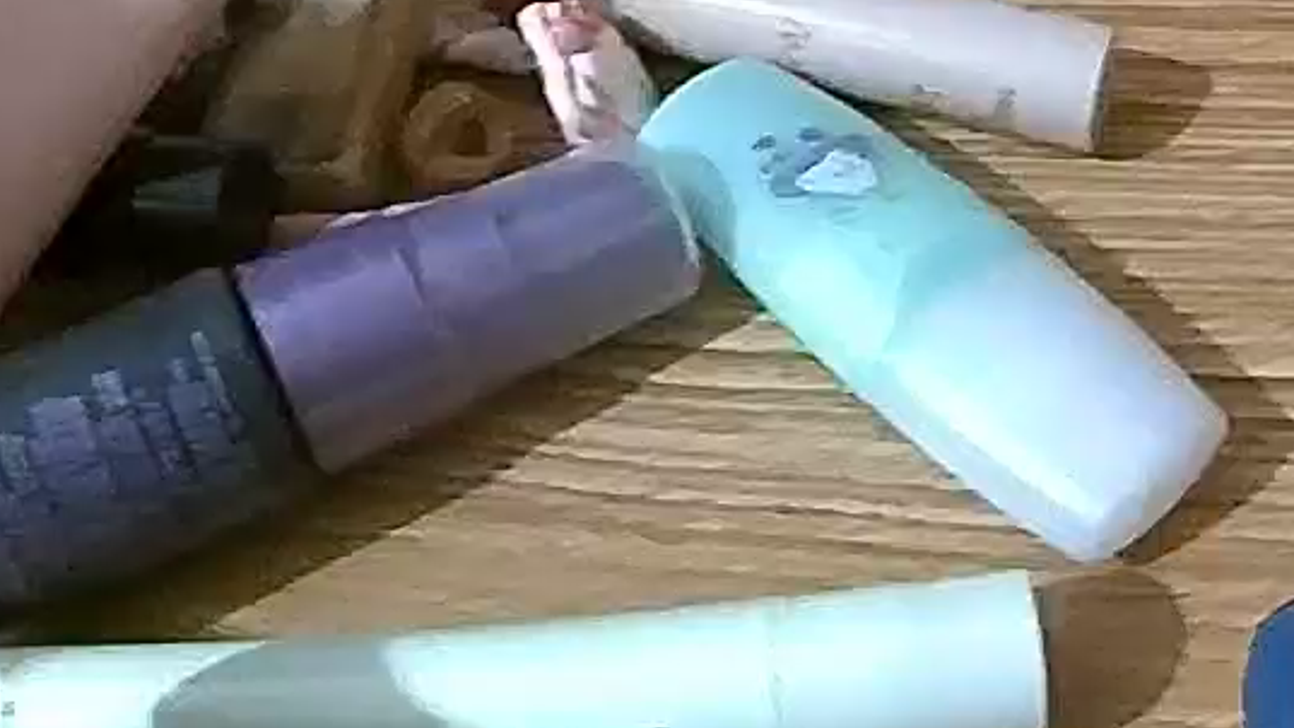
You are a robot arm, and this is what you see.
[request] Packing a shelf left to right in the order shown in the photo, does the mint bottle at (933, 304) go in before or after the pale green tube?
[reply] after
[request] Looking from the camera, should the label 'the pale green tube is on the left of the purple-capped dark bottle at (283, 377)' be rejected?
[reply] yes
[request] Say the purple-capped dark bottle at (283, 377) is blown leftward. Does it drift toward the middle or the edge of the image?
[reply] the edge
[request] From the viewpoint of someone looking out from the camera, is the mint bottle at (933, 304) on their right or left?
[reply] right
